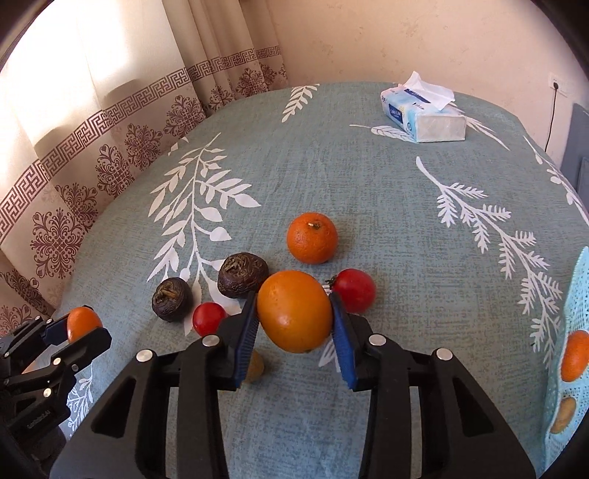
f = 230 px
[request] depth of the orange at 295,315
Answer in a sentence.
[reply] The depth of the orange at 295,315 is 9.9 centimetres.
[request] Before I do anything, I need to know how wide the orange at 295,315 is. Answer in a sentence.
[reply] The real-world width of the orange at 295,315 is close to 3.5 centimetres.
